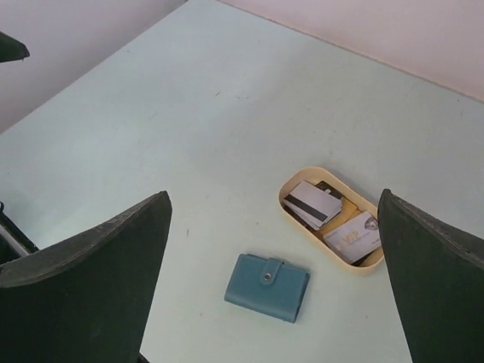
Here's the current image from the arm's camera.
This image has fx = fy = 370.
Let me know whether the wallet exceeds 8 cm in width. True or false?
true
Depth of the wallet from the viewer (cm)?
52.2 cm
